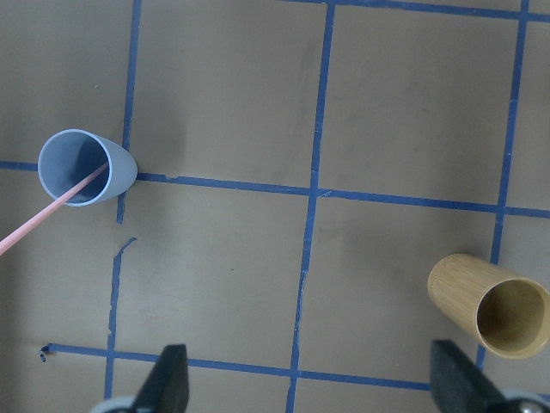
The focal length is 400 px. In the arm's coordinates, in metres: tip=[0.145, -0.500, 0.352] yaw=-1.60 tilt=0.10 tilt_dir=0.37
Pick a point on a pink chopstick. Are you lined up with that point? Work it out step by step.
Pink chopstick: pixel (39, 218)
Spot straight below the gripper: (297, 250)
Gap right in the image ≈ -0.250 m
Gap up in the image ≈ 0.050 m
Image right, in the arm's axes = (cos(yaw), sin(yaw)) = (cos(-1.60), sin(-1.60)) = (-0.029, -1.000)
Image up, in the arm's axes = (-sin(yaw), cos(yaw)) = (1.000, -0.029)
Move = gap right × image right + gap up × image up = -0.250 × (-0.029, -1.000) + 0.050 × (1.000, -0.029) = (0.057, 0.249) m
New position = tip + move = (0.145, -0.500) + (0.057, 0.249) = (0.202, -0.251) m
Distance to move = √(0.057² + 0.249²) = 0.255 m
Lined up (within 0.02 m)? 0.255 ≥ 0.02, so no
